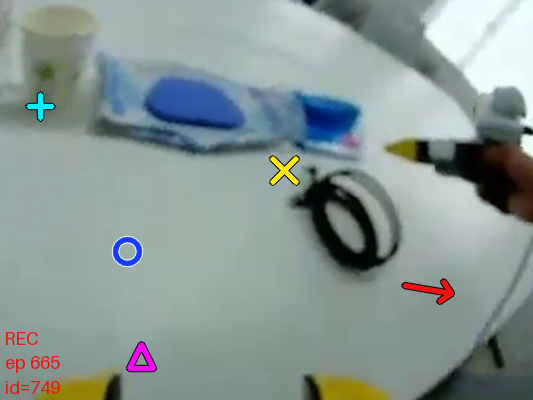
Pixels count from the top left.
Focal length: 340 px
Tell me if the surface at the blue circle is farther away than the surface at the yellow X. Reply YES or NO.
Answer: NO
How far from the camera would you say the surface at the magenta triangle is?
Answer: From where the picture was taken, the surface at the magenta triangle is about 16.7 cm away.
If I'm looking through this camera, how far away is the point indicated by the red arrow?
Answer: Relative to the camera, the point indicated by the red arrow sits at a depth of 39.4 cm.
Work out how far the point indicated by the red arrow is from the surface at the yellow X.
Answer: In the real scene, the point indicated by the red arrow and the surface at the yellow X are separated by 28.3 cm, point to point.
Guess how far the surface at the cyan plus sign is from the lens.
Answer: Along the camera's viewing axis, the surface at the cyan plus sign is 23.6 cm out.
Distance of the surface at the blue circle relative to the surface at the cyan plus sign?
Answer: The Euclidean distance from the surface at the cyan plus sign to the surface at the blue circle measures 16.0 cm.
